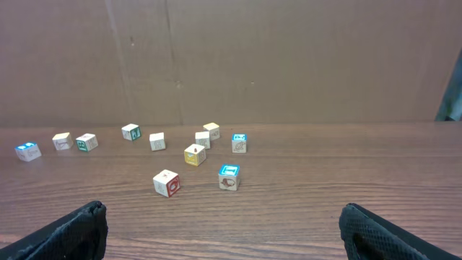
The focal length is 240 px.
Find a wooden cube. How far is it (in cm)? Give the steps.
Position in the image: (166, 180)
Edges: (156, 191), (178, 174)
Size in pixels = √((178 - 156)² + (191 - 174)²) = 28 px
Physical size ≈ 4.7 cm
Distance from the camera = focal length · physical size / size in pixels = 240 · 4.7 / 28 = 40.3 cm
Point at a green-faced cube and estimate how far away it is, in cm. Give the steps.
Position in the image: (131, 130)
Edges: (122, 135), (139, 128)
Size in pixels = √((139 - 122)² + (135 - 128)²) = 18 px
Physical size ≈ 4.3 cm
Distance from the camera = focal length · physical size / size in pixels = 240 · 4.3 / 18 = 57.3 cm
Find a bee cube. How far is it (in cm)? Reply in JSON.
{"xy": [27, 151], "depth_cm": 50.6}
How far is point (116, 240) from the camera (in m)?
0.310
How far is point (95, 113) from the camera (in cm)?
67.0
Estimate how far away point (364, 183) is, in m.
0.389
